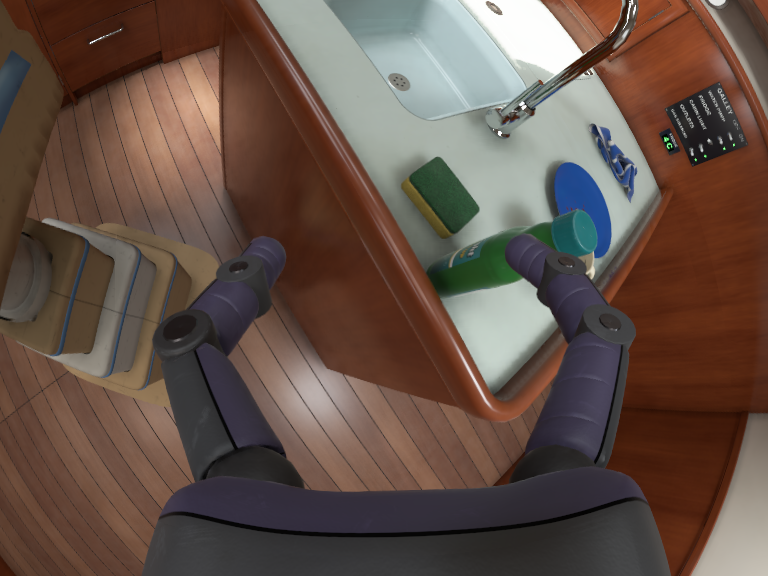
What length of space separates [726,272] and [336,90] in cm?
127.7

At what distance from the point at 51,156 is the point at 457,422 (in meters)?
2.171

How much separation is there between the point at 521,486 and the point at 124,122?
1.671m

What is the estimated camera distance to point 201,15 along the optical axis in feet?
3.264

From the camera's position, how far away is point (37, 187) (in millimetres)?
852

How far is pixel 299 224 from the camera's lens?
2.137ft

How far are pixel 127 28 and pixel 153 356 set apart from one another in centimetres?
128.8

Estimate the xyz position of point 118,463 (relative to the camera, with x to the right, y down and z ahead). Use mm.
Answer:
(-978, 646, 876)

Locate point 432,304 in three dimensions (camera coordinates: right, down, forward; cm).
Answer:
(5.3, 1.8, 37.3)

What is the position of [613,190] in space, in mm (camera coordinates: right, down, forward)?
(561, -239, 684)

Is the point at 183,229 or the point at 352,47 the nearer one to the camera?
the point at 352,47

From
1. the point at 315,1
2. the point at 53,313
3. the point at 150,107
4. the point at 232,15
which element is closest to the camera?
the point at 53,313

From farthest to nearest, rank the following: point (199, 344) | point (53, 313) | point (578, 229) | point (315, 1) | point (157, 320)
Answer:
point (157, 320)
point (315, 1)
point (53, 313)
point (578, 229)
point (199, 344)

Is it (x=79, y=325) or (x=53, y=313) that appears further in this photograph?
(x=79, y=325)

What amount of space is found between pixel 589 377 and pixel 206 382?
87 mm

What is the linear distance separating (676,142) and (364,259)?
104.3cm

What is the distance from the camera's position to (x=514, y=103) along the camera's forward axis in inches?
16.67

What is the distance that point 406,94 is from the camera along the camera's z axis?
67.0cm

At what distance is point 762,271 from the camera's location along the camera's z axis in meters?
0.610

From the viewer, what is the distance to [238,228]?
3.933ft

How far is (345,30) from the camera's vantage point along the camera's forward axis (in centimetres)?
44.8

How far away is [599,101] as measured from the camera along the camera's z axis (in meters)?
0.767

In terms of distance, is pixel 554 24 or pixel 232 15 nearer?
pixel 232 15
